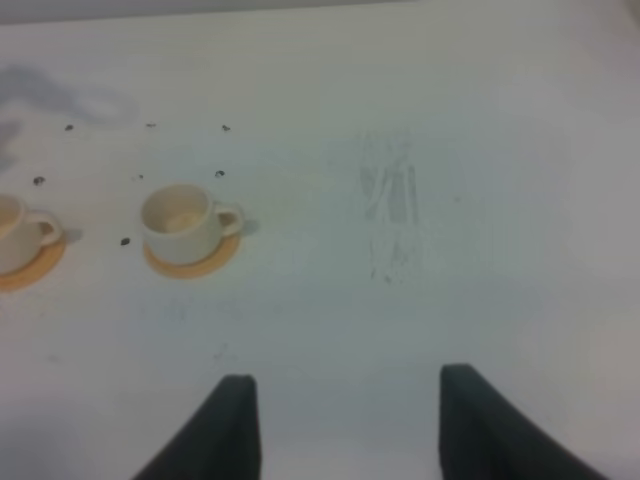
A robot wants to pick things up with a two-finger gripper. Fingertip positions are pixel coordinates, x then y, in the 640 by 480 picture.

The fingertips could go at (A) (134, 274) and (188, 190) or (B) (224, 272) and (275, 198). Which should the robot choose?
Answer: A

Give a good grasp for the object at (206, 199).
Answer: [[168, 277], [222, 201]]

